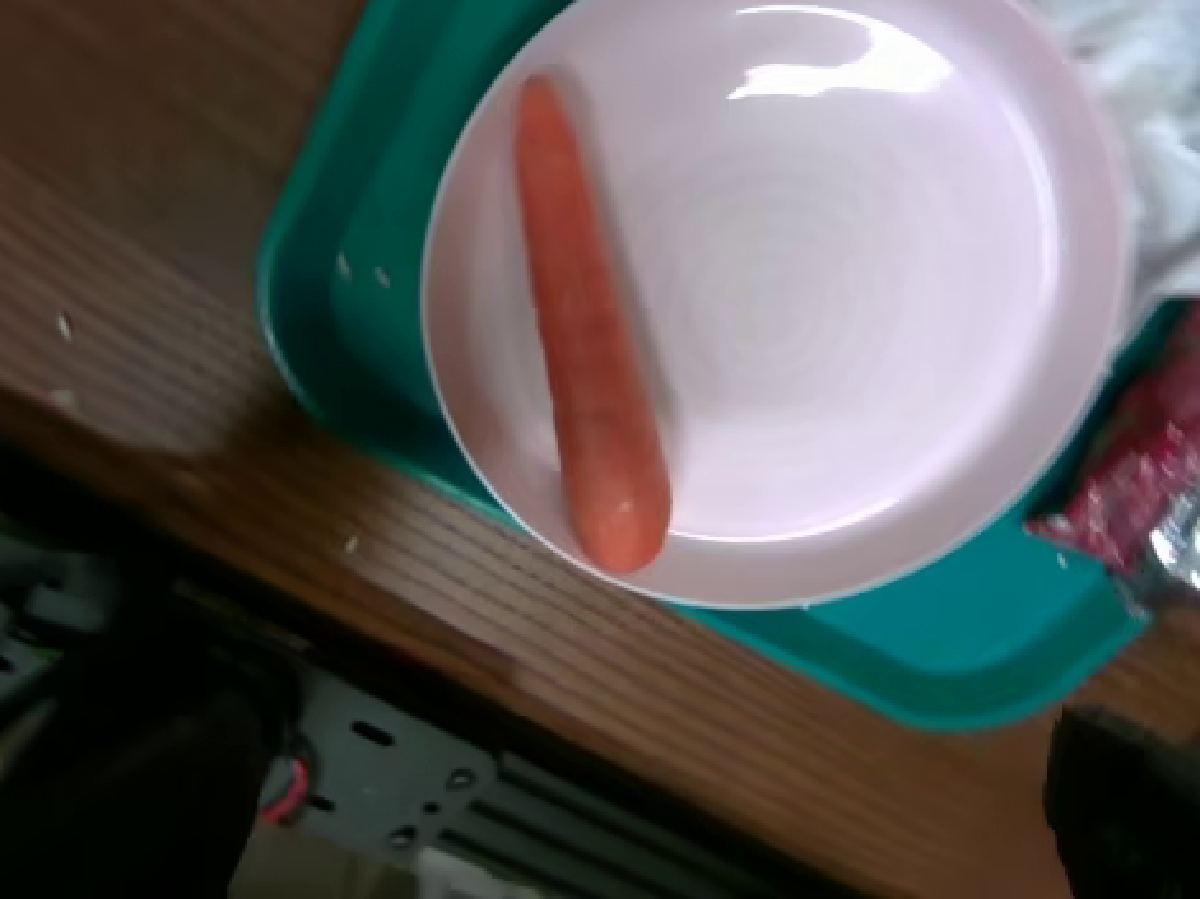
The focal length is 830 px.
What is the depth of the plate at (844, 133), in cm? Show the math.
Real span: about 18.3 cm
Opposite edges: (424, 295), (1127, 295)
Apparent span = 1127 - 424 = 703 px
Depth = focal length * real span / apparent span = 830 * 18.3 / 703 = 21.6 cm
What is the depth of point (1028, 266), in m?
0.229
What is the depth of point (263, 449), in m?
0.253
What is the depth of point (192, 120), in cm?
20.9
